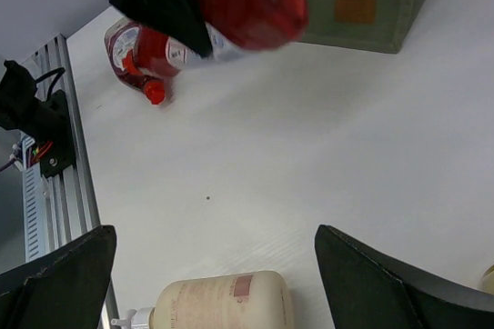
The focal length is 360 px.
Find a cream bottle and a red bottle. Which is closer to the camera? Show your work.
Cream bottle: at (227, 318), depth ≈ 29.4 cm
Red bottle: at (120, 38), depth ≈ 60.3 cm
Depths: 29.4 < 60.3
Answer: cream bottle
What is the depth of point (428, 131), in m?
0.36
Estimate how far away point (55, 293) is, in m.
0.10
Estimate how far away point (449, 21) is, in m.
0.41
